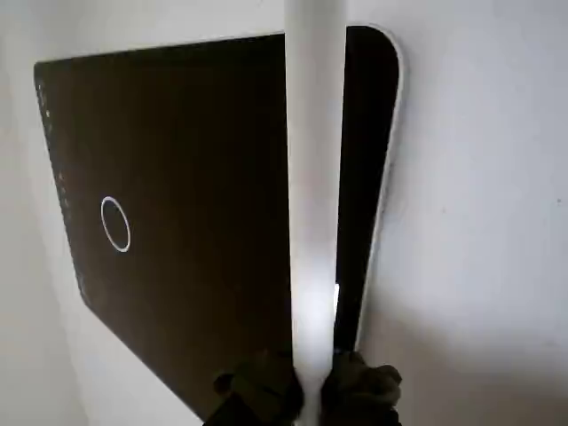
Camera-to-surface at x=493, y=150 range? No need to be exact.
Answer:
8 centimeters
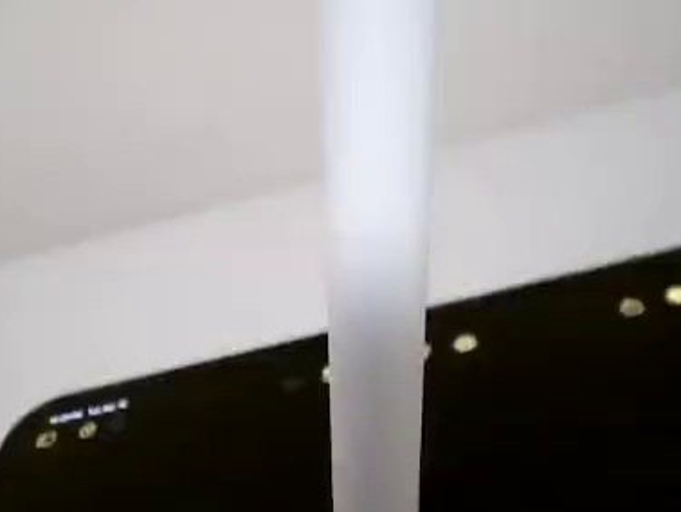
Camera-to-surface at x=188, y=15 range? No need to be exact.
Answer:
30 centimeters
